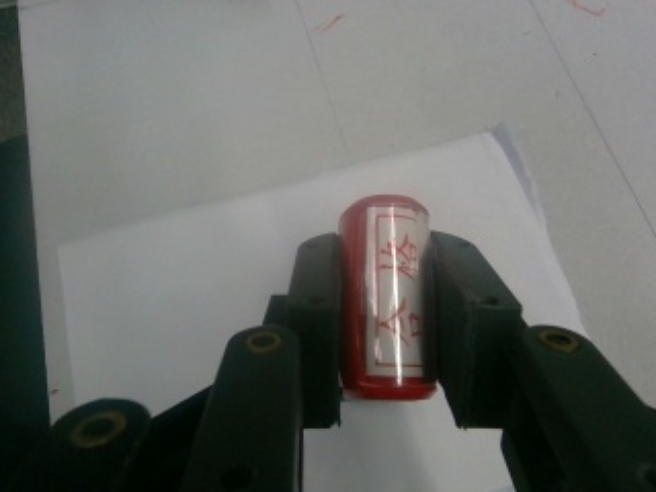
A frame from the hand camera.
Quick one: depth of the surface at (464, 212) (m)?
0.146 m
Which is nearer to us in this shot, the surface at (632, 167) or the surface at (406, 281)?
The surface at (406, 281)
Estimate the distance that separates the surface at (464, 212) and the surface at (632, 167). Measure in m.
0.065 m
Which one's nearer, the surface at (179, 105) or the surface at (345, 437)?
The surface at (345, 437)
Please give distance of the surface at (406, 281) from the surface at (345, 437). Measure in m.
0.059 m
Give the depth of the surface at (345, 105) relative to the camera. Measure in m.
0.162 m
